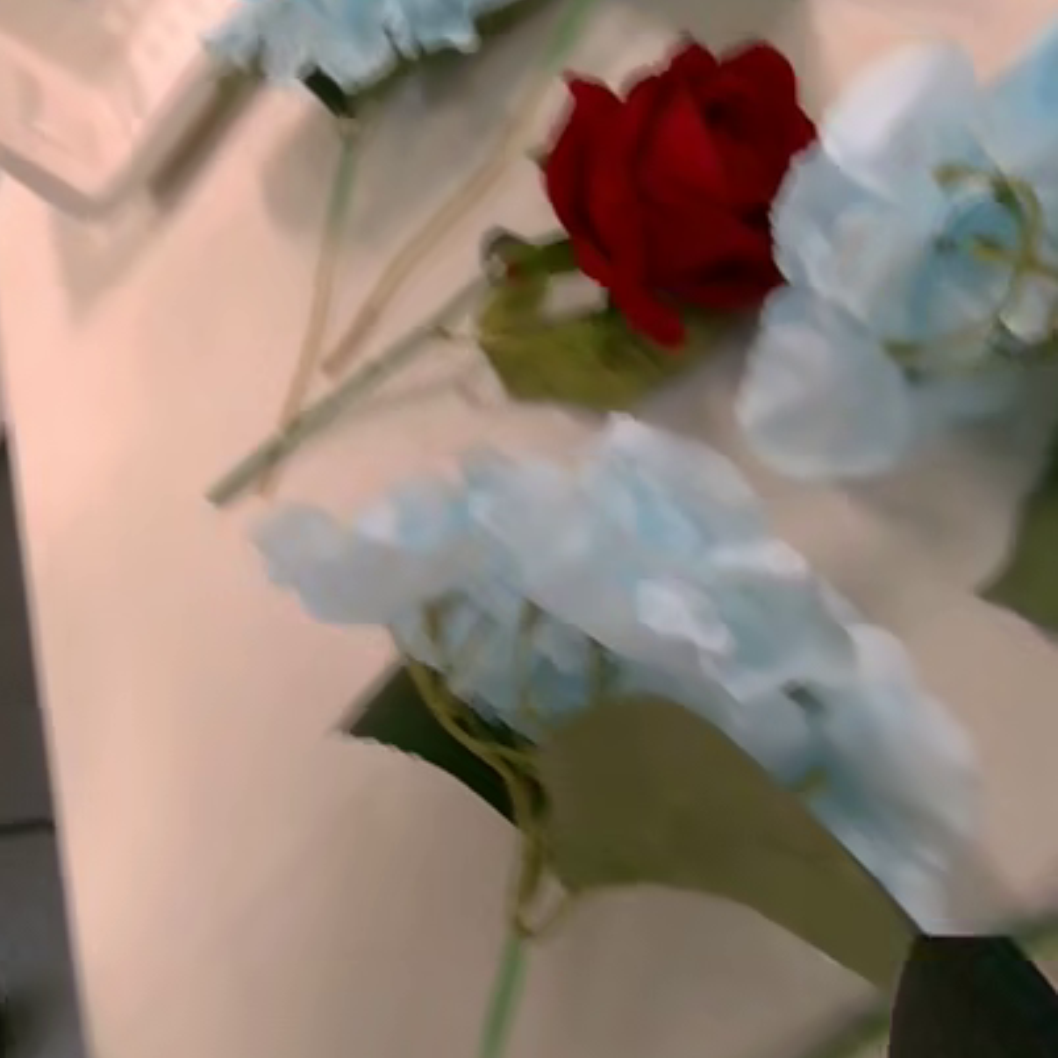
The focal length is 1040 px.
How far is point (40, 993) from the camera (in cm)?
179.2
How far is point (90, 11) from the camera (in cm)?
82.6
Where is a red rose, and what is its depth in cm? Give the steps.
Position in the image: (688, 177)
Edge pixels: (648, 73), (736, 310)
Size in pixels = √((736 - 648)² + (310 - 73)²) = 253 px
Real size ≈ 7.1 cm
Depth = focal length · real size / size in pixels = 1040 · 7.1 / 253 = 29.2 cm
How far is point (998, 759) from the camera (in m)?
0.224
